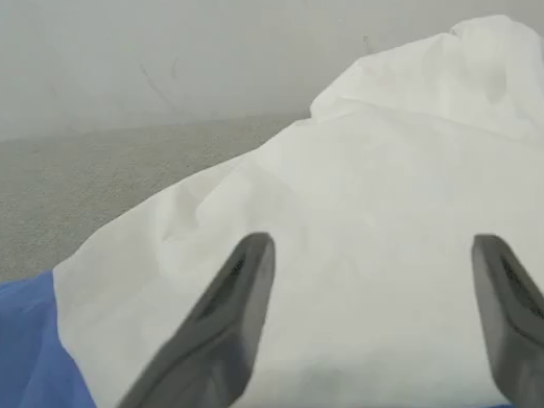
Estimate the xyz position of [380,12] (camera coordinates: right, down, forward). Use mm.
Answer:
(106, -190, 495)

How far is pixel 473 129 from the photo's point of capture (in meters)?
0.283

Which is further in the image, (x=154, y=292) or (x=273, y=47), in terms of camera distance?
(x=273, y=47)

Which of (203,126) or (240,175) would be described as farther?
(203,126)

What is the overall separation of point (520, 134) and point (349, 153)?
9.9 cm

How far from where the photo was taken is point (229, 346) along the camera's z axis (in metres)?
0.085

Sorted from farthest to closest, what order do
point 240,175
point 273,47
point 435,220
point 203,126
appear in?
point 273,47 → point 203,126 → point 240,175 → point 435,220

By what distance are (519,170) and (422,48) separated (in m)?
0.125

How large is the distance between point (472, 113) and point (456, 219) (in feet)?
0.272

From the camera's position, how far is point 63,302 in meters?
0.273

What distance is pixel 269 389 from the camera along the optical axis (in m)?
0.204

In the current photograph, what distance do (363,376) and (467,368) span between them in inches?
1.51

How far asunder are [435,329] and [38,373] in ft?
0.571

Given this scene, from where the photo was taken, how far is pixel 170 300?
26.6cm

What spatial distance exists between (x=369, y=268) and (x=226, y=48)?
1.313 ft

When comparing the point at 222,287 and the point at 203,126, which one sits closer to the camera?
the point at 222,287

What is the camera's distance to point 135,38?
0.606 m

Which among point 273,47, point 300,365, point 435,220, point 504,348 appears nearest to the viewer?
point 504,348

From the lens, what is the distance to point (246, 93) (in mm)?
613

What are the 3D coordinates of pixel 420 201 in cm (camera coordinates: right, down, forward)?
(7.8, -0.1, 26.5)

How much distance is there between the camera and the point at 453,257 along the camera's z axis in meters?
0.236

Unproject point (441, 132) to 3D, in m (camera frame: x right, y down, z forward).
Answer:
(0.097, -0.041, 0.286)

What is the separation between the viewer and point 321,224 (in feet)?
0.918
